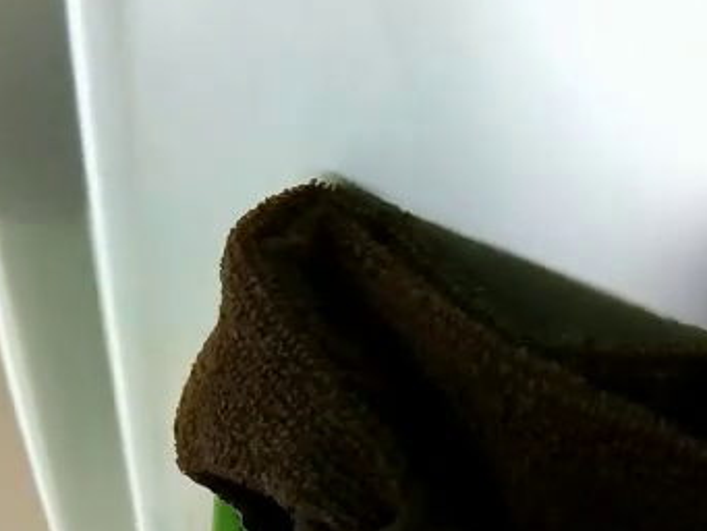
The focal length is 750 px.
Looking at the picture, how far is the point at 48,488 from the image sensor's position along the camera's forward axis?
20.5 centimetres

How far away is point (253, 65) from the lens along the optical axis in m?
0.123

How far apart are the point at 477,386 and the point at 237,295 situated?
0.038 meters

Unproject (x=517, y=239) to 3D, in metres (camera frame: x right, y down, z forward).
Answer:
(0.024, -0.004, 0.109)

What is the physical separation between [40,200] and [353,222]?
0.085 metres

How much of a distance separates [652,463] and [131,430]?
156 millimetres

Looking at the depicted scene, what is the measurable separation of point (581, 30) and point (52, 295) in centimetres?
13.7

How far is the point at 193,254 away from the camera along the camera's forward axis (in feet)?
0.503

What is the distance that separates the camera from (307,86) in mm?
118

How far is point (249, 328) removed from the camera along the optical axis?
10.9cm

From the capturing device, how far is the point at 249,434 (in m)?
0.109

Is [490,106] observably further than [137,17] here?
No

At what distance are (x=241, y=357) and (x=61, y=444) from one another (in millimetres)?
116

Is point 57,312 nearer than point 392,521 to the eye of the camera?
No

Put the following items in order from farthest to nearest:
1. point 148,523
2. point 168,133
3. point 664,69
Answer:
1. point 148,523
2. point 168,133
3. point 664,69

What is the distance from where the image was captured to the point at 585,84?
0.093 meters

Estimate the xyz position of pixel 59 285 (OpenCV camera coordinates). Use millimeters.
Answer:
(-71, 4, 173)

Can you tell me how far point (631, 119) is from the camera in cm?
9.1

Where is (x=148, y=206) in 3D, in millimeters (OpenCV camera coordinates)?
(-43, -13, 155)

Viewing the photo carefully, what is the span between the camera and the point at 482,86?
0.102 metres

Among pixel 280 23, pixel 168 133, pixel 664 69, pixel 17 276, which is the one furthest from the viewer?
pixel 17 276

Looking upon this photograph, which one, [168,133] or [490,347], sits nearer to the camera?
[490,347]

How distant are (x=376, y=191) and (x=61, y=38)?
7.7cm
